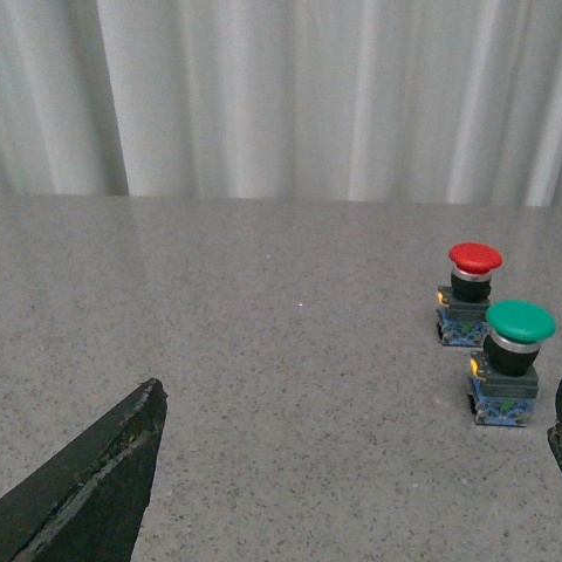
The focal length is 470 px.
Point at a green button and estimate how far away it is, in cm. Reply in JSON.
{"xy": [520, 321], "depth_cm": 26.5}
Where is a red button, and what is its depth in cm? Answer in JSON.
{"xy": [477, 258], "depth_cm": 33.5}
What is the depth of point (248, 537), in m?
0.224
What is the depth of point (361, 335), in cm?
37.3
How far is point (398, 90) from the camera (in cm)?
60.0
